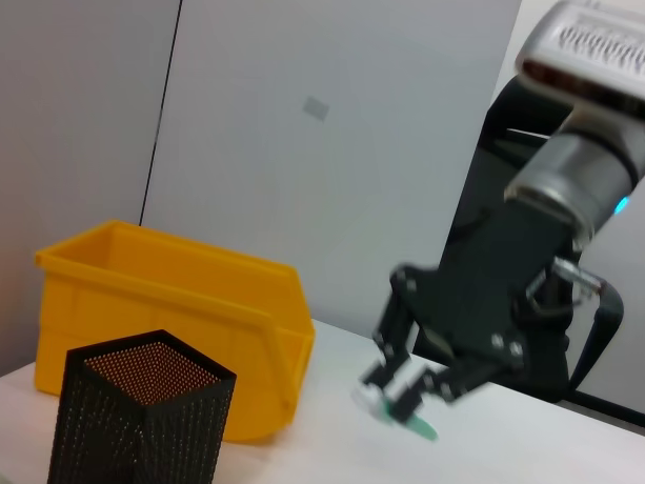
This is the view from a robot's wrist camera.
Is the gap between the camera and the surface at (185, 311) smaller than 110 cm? Yes.
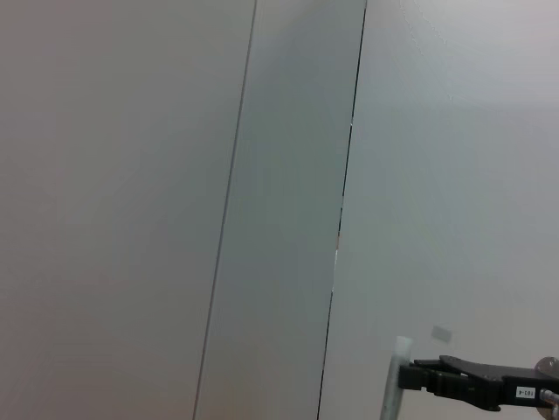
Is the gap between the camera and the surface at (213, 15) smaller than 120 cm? Yes.
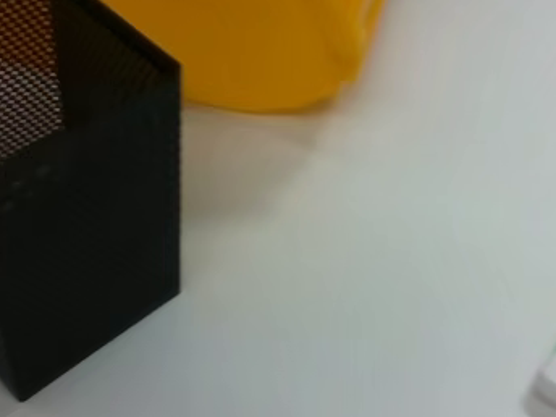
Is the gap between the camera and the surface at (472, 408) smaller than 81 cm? Yes.
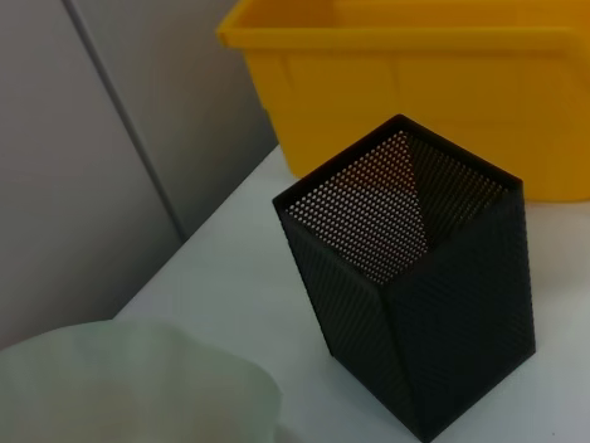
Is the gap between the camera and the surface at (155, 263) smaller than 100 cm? Yes.
